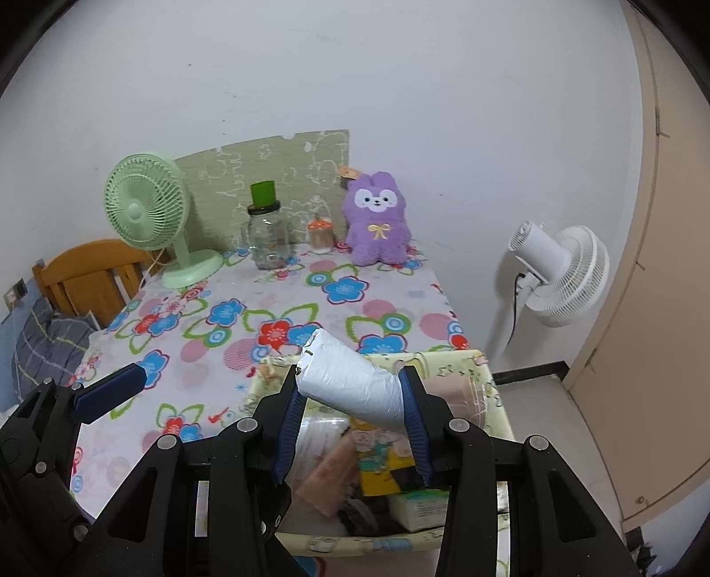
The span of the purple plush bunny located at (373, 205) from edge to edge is twelve centimetres.
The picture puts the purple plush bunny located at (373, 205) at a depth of fifty-four centimetres.
